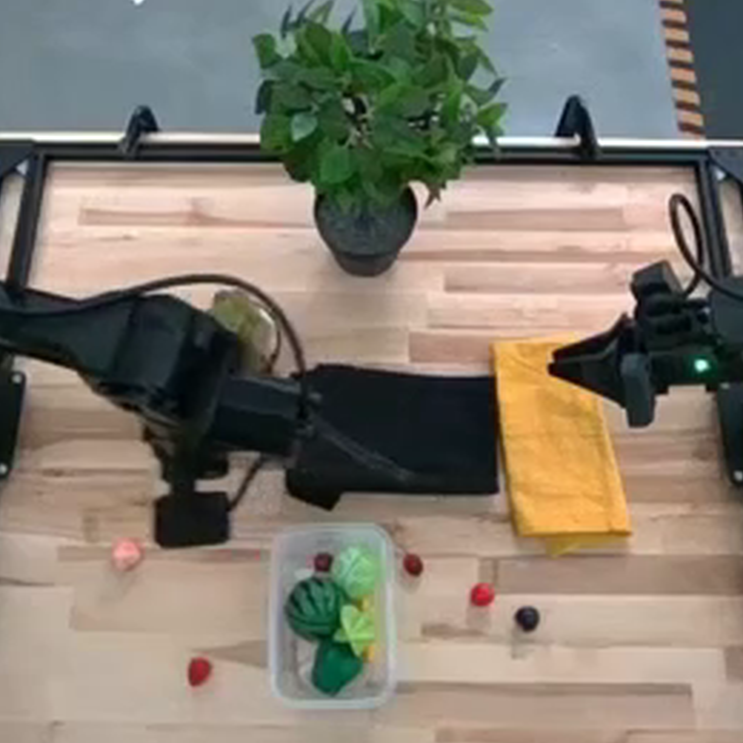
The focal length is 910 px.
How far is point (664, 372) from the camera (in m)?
0.798
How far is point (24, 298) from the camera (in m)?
0.610
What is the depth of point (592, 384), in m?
0.823
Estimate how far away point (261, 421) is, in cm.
63.8
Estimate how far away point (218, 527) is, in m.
0.711
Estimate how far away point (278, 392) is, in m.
0.631
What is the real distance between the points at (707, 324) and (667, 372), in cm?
5.4
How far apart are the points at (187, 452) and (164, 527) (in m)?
0.059
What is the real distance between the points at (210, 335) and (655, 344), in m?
0.391
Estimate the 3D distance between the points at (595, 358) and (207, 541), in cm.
37.0
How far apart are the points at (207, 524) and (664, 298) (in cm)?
41.6
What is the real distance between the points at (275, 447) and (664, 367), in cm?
36.2
